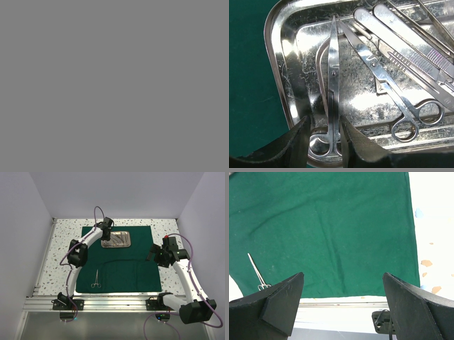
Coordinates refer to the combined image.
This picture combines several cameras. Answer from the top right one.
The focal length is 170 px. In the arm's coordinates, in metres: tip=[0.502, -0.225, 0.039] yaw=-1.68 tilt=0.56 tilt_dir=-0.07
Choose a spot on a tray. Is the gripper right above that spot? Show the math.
Tray: pixel (278, 72)
Spot straight below the gripper: (326, 111)
Error right in the picture ≈ -0.043 m
Error up in the picture ≈ 0.038 m
Picture right, in the arm's axes = (cos(yaw), sin(yaw)) = (cos(-1.68), sin(-1.68)) = (-0.109, -0.994)
Picture up, in the arm's axes = (-sin(yaw), cos(yaw)) = (0.994, -0.109)
Move = error right × picture right + error up × picture up = -0.043 × (-0.109, -0.994) + 0.038 × (0.994, -0.109) = (0.042, 0.039) m
New position = tip + move = (0.502, -0.225) + (0.042, 0.039) = (0.544, -0.186) m
Distance to move = √(0.042² + 0.039²) = 0.057 m
Lined up (within 0.02 m)? 0.057 ≥ 0.02, so no
